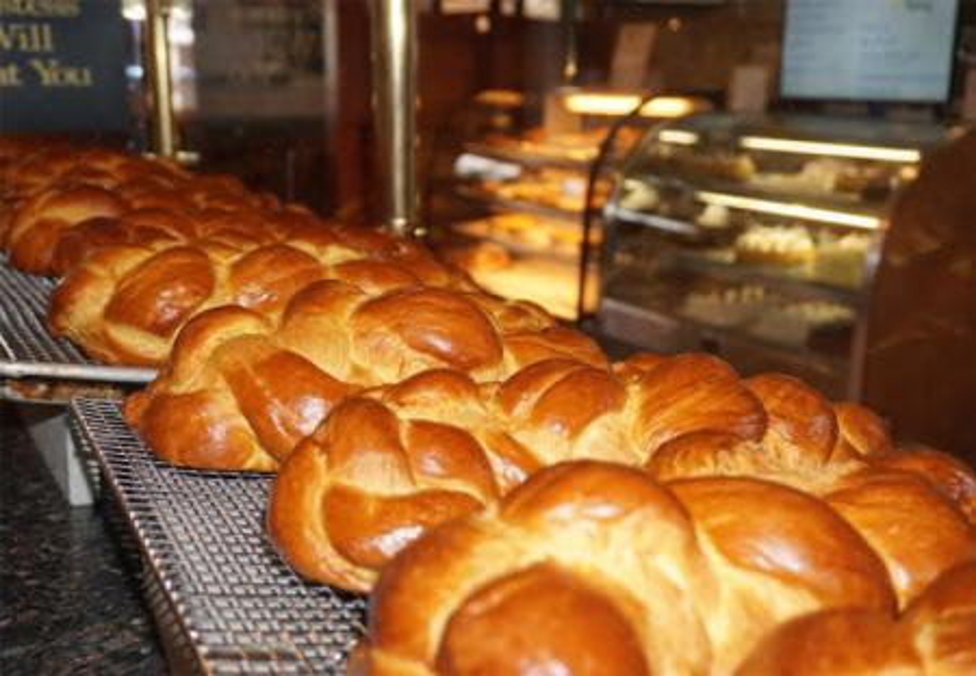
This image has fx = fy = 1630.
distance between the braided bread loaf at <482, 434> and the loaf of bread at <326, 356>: 16.3cm.
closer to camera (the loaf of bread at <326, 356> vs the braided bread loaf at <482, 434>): The braided bread loaf.
